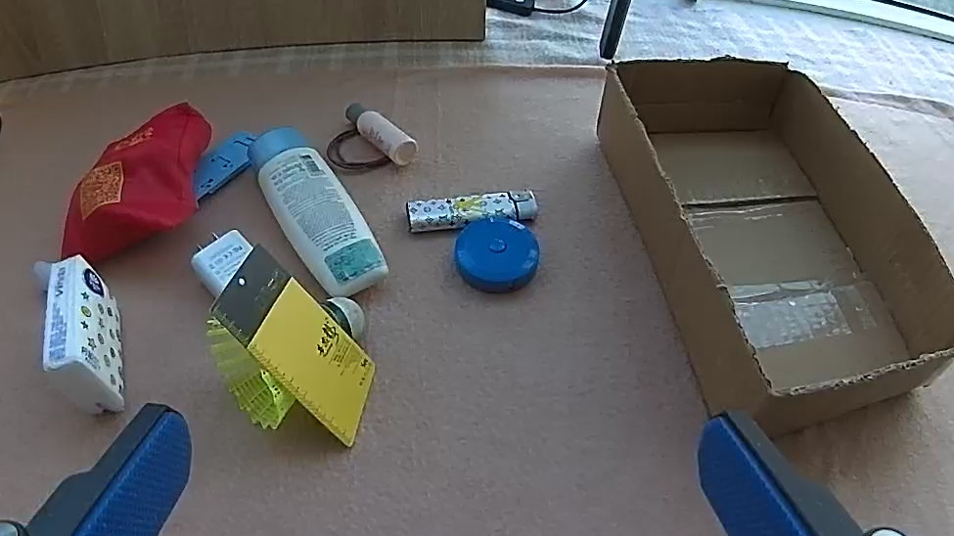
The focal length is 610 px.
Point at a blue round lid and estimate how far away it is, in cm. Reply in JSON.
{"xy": [495, 253], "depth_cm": 34.5}
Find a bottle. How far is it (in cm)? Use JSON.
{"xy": [321, 223], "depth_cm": 34.7}
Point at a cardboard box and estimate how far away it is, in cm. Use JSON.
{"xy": [816, 298], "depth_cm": 32.4}
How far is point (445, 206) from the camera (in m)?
0.374
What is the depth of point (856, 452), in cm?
26.1
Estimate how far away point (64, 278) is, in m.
0.286
